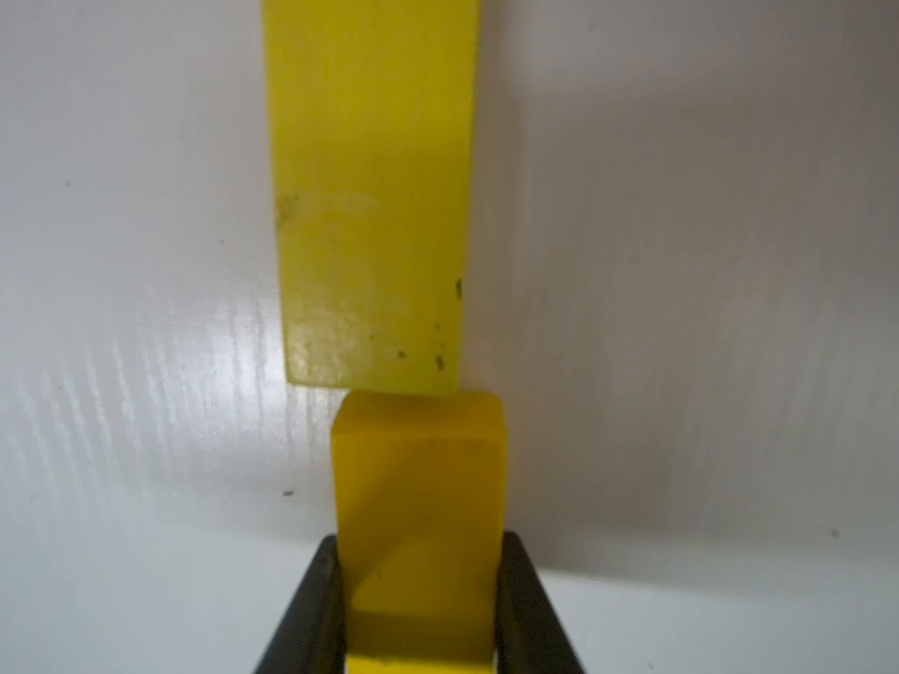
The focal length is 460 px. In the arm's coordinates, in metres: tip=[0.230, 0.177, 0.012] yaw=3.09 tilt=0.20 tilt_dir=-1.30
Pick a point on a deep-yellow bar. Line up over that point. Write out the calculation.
Deep-yellow bar: pixel (418, 469)
Going straight down, the gripper lands at: (416, 565)
Offset right in the image ≈ 0.001 m
Offset up in the image ≈ 0.029 m
Image right, in the arm's axes = (cos(yaw), sin(yaw)) = (cos(3.09), sin(3.09)) = (-0.999, 0.052)
Image up, in the arm's axes = (-sin(yaw), cos(yaw)) = (-0.052, -0.999)
Move = offset right * image right + offset up * image up = 0.001 * (-0.999, 0.052) + 0.029 * (-0.052, -0.999) = (-0.003, -0.029) m
Target = tip + move = (0.230, 0.177) + (-0.003, -0.029) = (0.227, 0.148) m
Distance to move = sqrt((-0.003)^2 + (-0.029)^2) = 0.029 m
Lined up before the move (within 0.02 m)? 0.029 >= 0.02, so no
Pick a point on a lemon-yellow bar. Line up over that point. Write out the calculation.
Lemon-yellow bar: pixel (372, 150)
Going straight down, the gripper lands at: (416, 565)
Offset right in the image ≈ -0.007 m
Offset up in the image ≈ 0.077 m
Image right, in the arm's axes = (cos(yaw), sin(yaw)) = (cos(3.09), sin(3.09)) = (-0.999, 0.052)
Image up, in the arm's axes = (-sin(yaw), cos(yaw)) = (-0.052, -0.999)
Move = offset right * image right + offset up * image up = -0.007 * (-0.999, 0.052) + 0.077 * (-0.052, -0.999) = (0.003, -0.077) m
Target = tip + move = (0.230, 0.177) + (0.003, -0.077) = (0.233, 0.100) m
Distance to move = sqrt(0.003^2 + (-0.077)^2) = 0.077 m
Lined up before the move (within 0.02 m)? 0.077 >= 0.02, so no
